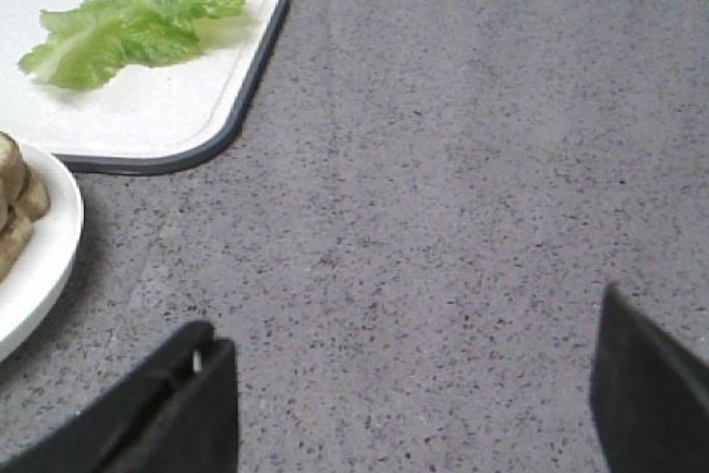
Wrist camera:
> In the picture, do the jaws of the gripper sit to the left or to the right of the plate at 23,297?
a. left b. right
b. right
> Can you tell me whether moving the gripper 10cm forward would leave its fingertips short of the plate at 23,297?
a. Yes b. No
a. Yes
